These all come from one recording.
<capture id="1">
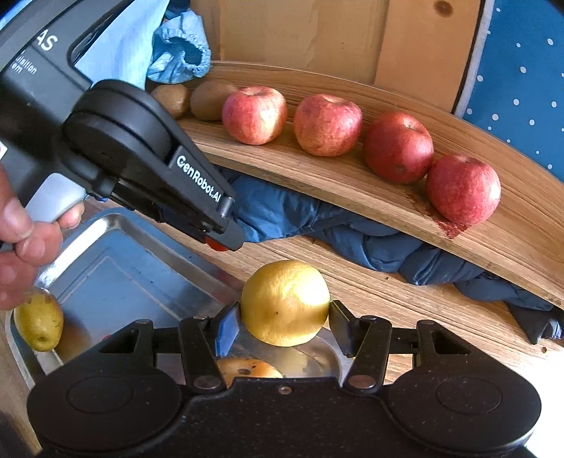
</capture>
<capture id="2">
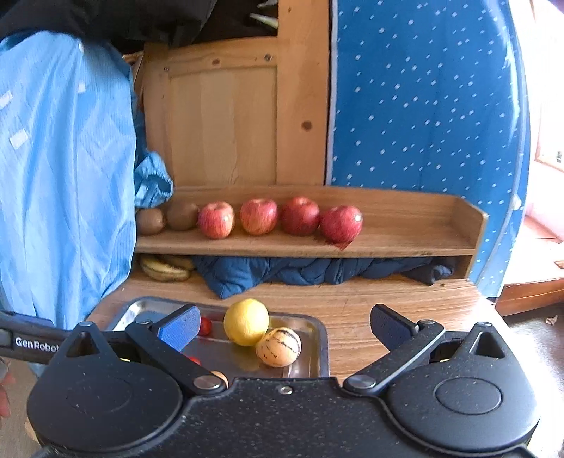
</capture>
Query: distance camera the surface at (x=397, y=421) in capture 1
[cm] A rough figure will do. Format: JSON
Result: {"result_cm": 4}
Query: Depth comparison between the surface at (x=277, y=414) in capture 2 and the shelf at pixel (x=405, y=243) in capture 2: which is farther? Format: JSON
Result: {"result": "shelf at pixel (x=405, y=243) in capture 2"}
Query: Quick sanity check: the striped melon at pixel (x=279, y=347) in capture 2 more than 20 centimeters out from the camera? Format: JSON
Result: {"result": true}
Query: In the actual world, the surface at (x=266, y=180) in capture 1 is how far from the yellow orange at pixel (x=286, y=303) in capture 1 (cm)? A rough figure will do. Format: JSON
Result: {"result_cm": 15}
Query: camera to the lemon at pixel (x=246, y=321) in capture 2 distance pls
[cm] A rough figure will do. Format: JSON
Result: {"result_cm": 30}
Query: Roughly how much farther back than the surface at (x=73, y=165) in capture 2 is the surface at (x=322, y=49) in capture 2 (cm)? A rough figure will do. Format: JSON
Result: {"result_cm": 9}
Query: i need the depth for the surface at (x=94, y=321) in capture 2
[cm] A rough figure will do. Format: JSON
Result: {"result_cm": 32}
